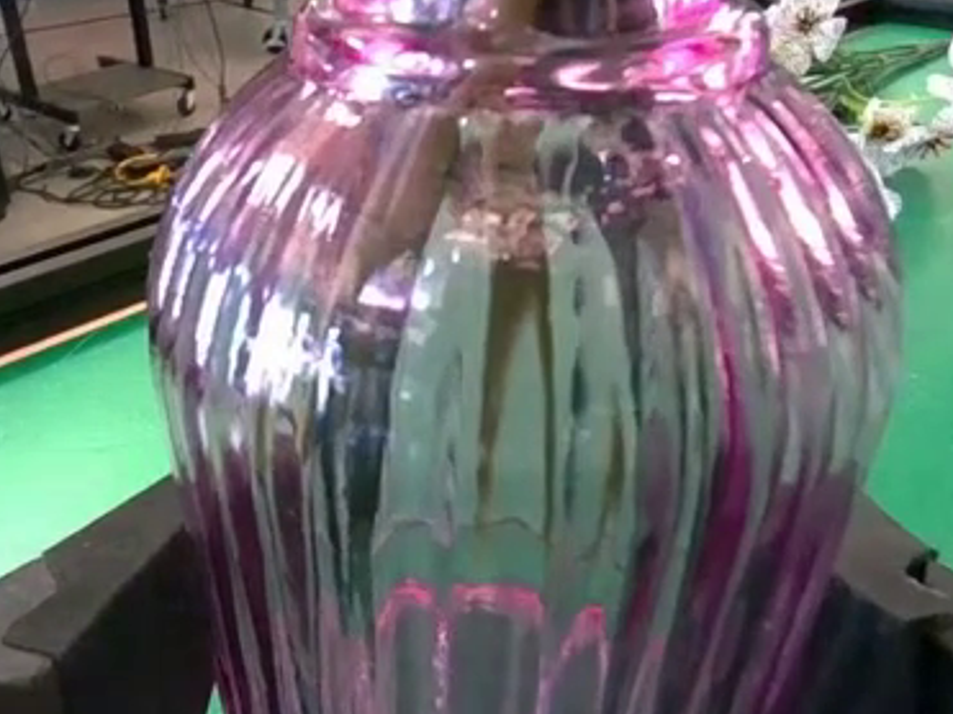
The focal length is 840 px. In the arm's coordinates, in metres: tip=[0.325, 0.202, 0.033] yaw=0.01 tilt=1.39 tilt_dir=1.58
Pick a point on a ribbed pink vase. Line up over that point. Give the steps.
Ribbed pink vase: pixel (525, 296)
Spot straight below the gripper: (447, 702)
Offset right in the picture ≈ 0.000 m
Offset up in the picture ≈ -0.035 m, ignoring height (the point only appears above the landing spot because of the viewpoint)
Picture right, in the arm's axes = (cos(yaw), sin(yaw)) = (cos(0.01), sin(0.01)) = (1.000, 0.010)
Picture up, in the arm's axes = (-sin(yaw), cos(yaw)) = (-0.010, 1.000)
Move = offset right × picture right + offset up × picture up = 0.000 × (1.000, 0.010) + (-0.035) × (-0.010, 1.000) = (0.000, -0.035) m
Goal = tip + move = (0.325, 0.202) + (0.000, -0.035) = (0.325, 0.167) m
Length of the move = √(0.000² + (-0.035)²) = 0.035 m
Lined up before the move (within 0.02 m)? 0.035 ≥ 0.02, so no
